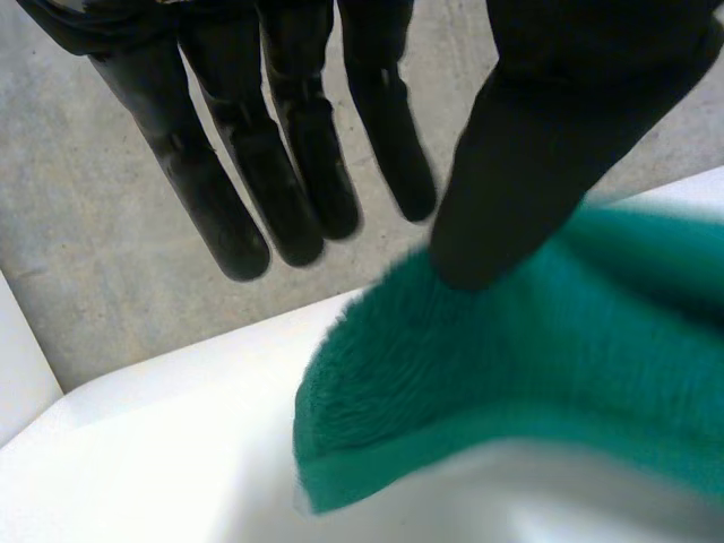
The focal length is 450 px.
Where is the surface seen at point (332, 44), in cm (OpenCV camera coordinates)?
(-3.4, -25.6, 49.0)

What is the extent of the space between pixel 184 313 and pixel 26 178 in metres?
0.218

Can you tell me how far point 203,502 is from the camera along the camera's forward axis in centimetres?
22.7

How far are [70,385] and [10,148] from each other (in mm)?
267

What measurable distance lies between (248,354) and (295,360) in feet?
0.247

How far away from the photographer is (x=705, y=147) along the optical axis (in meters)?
0.577

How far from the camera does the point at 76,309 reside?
19.81 inches

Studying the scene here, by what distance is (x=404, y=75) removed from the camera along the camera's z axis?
50.7 centimetres

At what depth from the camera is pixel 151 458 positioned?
0.286 meters

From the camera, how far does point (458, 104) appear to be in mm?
522

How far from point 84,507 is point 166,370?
0.710 ft

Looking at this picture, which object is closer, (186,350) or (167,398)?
(167,398)

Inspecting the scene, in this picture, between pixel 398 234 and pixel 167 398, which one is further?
pixel 398 234

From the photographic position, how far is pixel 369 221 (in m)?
0.533

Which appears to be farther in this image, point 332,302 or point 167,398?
point 332,302

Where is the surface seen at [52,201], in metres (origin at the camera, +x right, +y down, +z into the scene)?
(-0.338, -0.080, 0.479)

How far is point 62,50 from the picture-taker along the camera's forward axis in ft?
1.494

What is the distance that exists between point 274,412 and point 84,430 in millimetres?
185

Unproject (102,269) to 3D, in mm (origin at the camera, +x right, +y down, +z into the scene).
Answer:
(-295, -6, 499)

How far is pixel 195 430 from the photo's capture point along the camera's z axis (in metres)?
0.308
